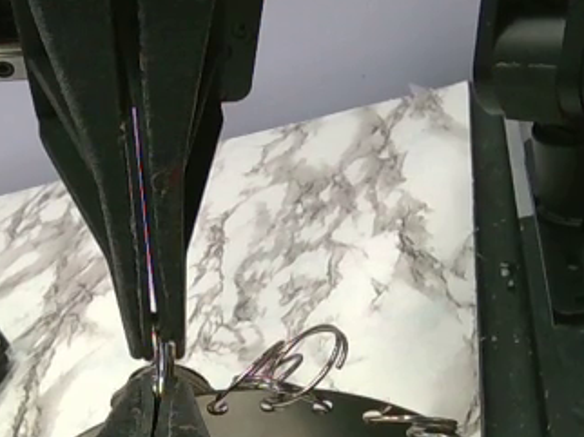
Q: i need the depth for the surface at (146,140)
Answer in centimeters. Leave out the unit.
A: 14.7
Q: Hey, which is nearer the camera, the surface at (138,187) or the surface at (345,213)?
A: surface at (138,187)
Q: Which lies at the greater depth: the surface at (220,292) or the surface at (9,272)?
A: surface at (9,272)
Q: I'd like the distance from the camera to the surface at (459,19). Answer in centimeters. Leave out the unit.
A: 71.6
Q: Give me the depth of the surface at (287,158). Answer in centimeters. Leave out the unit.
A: 68.4
